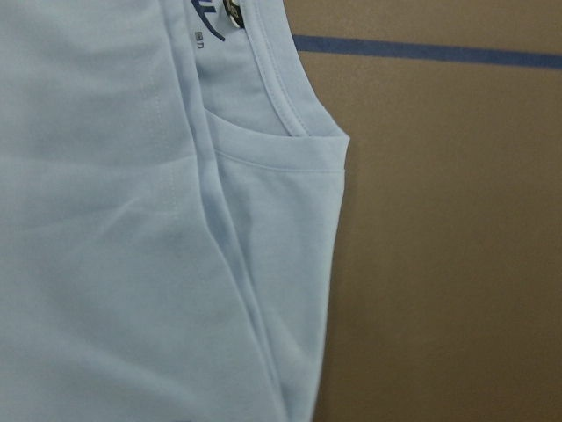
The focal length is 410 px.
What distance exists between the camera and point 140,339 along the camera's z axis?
0.610 ft

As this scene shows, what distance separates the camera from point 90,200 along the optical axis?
19.8 centimetres

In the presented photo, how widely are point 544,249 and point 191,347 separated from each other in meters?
0.186

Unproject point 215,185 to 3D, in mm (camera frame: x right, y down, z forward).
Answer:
(-34, -12, 205)

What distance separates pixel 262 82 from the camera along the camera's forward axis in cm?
21.9

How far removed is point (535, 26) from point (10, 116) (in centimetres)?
30.0

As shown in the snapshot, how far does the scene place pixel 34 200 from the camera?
0.196 meters

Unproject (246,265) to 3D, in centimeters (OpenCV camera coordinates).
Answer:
(-1.7, 2.7, 19.7)

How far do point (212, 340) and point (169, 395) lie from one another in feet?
0.098

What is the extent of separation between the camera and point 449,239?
0.209 m

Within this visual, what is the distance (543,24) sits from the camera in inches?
9.64

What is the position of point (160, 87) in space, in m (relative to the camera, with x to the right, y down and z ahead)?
(-0.065, -0.065, 0.215)

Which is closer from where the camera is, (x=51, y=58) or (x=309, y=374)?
(x=309, y=374)

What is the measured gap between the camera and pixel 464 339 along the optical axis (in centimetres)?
19.9

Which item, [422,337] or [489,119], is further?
[489,119]

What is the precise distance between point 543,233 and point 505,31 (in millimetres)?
122

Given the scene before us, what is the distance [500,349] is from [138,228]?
187mm

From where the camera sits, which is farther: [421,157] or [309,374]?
[421,157]

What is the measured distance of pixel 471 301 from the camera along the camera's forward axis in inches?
8.01

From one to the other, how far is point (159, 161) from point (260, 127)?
5.4 centimetres

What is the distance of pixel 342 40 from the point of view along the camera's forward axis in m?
0.229
